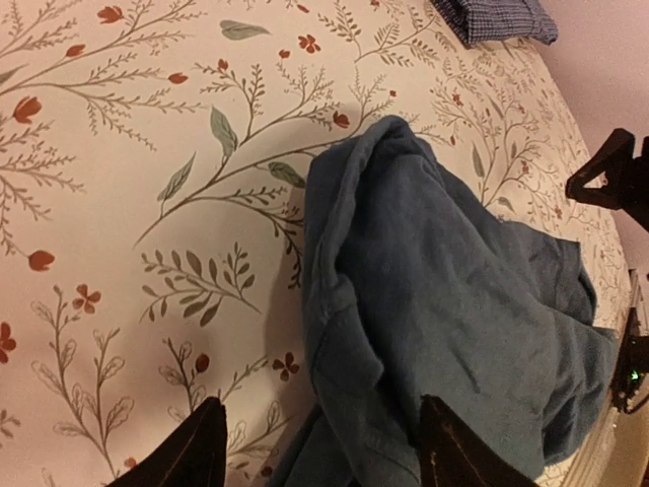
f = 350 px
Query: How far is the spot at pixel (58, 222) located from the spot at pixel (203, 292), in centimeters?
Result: 7.1 cm
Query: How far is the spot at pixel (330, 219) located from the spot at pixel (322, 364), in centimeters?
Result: 5.4 cm
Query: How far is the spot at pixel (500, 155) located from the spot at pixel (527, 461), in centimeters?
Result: 25.0 cm
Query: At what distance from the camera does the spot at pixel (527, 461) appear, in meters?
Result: 0.161 m
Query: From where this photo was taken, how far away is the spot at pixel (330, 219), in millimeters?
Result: 132 mm
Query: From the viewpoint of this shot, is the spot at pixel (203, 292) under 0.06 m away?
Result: no
